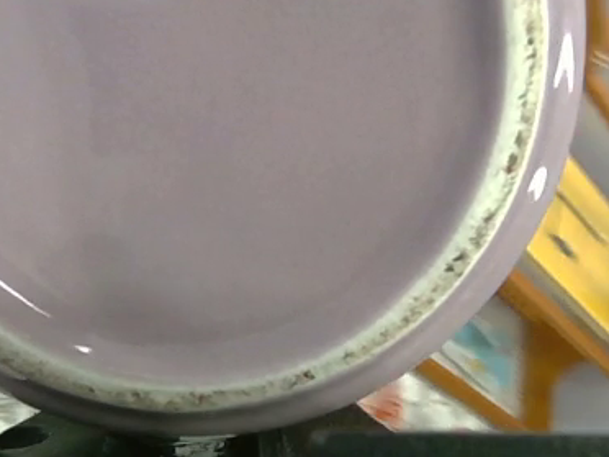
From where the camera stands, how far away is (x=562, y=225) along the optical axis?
658 millimetres

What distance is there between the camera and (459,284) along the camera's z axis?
0.079m

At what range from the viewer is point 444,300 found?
7.9 centimetres

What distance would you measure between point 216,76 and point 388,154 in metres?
0.023

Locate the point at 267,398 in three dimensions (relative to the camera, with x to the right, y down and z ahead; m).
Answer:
(-0.004, 0.020, 0.077)

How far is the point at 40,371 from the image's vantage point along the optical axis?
7.4 cm

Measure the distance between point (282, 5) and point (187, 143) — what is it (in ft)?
0.068

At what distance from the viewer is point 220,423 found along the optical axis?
0.252 ft

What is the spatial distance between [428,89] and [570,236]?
25.10 inches

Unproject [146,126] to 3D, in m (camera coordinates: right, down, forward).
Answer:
(-0.020, -0.013, 0.079)

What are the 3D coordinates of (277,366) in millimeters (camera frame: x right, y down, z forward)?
(-3, 17, 77)

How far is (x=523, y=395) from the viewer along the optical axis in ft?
2.837

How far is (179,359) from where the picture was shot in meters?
0.077

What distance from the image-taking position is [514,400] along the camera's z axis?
2.770 ft

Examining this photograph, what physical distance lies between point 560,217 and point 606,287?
0.358 ft

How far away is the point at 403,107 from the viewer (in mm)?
80
